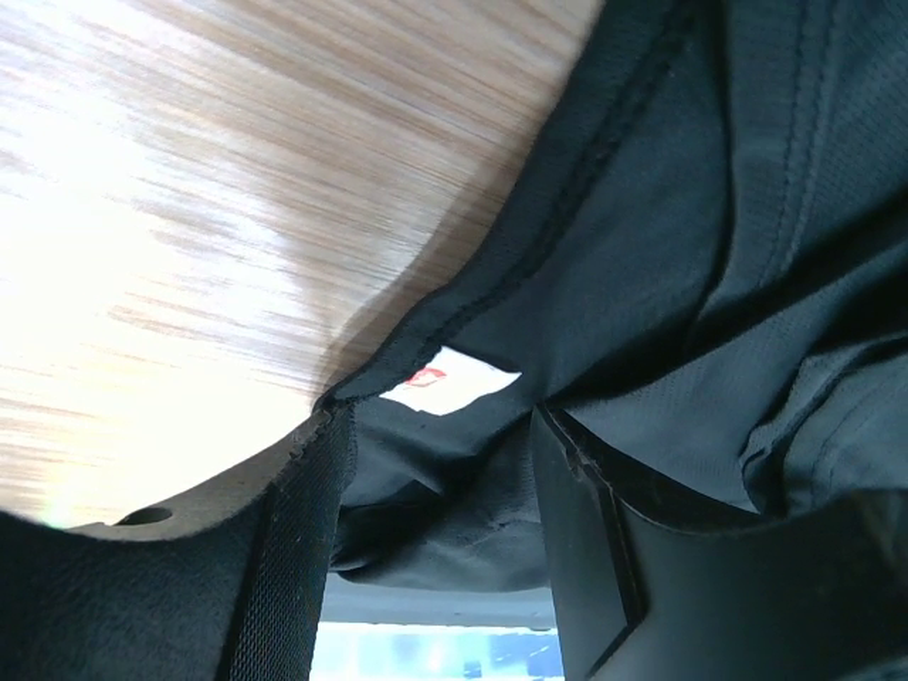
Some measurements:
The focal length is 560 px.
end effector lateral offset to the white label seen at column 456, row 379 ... right by 3 mm
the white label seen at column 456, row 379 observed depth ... 132 mm
